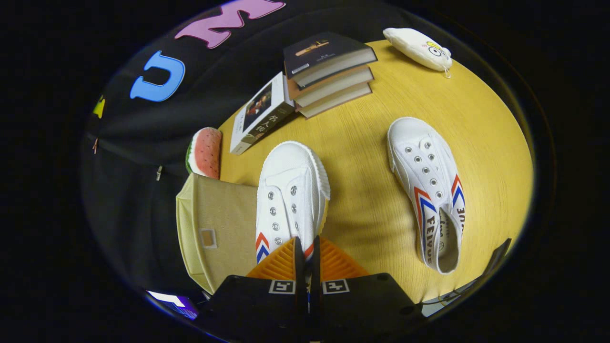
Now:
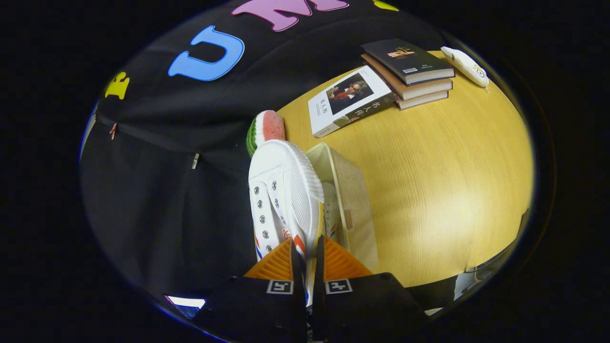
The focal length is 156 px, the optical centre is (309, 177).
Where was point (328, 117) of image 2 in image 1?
[239, 135]
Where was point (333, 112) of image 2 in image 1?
[243, 130]
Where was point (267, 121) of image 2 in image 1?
[199, 140]
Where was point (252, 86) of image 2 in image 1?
[196, 103]
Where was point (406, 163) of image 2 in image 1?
hidden
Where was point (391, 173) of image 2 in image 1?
hidden
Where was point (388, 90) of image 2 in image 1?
[282, 100]
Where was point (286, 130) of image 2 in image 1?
[221, 146]
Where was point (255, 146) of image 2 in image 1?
[187, 165]
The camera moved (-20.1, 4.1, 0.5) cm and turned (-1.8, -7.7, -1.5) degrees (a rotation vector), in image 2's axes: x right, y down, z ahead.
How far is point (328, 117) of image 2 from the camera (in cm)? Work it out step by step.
Match in image 1: (239, 135)
Lens distortion: too large to triangulate
Depth by eye ≈ 42.3 cm
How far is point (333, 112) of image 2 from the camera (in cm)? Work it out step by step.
Match in image 1: (243, 130)
Lens distortion: too large to triangulate
Depth by eye ≈ 40.8 cm
